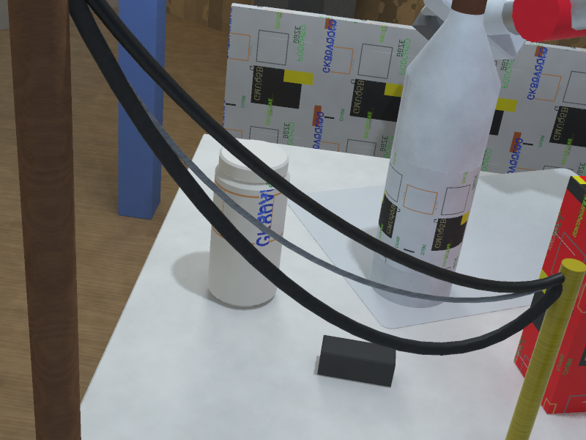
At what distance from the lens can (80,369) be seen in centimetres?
185.1

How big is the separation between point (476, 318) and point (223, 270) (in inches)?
10.35

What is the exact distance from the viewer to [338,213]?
0.99 m

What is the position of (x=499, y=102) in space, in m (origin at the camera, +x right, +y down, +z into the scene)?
(0.350, -0.199, 1.383)

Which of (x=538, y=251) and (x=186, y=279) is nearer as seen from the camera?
(x=186, y=279)

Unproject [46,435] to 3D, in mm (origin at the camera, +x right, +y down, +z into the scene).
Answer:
(-135, 118, 447)

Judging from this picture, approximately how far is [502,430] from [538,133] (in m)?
0.82

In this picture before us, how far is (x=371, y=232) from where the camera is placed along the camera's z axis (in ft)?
3.16

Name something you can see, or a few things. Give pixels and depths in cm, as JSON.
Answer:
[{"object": "bottle", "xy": [437, 153], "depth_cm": 75.3}]

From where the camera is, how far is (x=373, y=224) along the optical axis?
98.0 cm

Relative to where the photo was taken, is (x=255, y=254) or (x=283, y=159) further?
(x=283, y=159)

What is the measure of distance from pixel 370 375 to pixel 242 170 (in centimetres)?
21.5

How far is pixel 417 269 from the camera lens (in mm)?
484

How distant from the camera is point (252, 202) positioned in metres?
0.74

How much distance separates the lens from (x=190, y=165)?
402 mm

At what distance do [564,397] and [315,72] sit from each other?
81.0 centimetres

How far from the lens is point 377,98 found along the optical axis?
4.587 ft

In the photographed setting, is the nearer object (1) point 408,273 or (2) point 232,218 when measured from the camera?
(2) point 232,218
